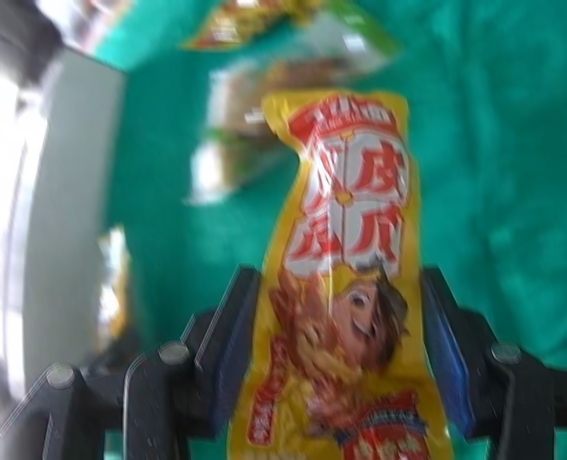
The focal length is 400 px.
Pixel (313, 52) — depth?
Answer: approx. 0.213 m
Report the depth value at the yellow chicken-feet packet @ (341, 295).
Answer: approx. 0.104 m
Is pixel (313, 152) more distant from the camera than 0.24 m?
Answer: nope
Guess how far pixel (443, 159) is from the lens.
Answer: approx. 0.159 m
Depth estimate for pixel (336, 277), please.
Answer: approx. 0.106 m
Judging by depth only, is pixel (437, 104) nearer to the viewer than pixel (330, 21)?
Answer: yep
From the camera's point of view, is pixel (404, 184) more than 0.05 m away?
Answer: yep
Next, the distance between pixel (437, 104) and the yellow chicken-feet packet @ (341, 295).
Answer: approx. 0.110 m
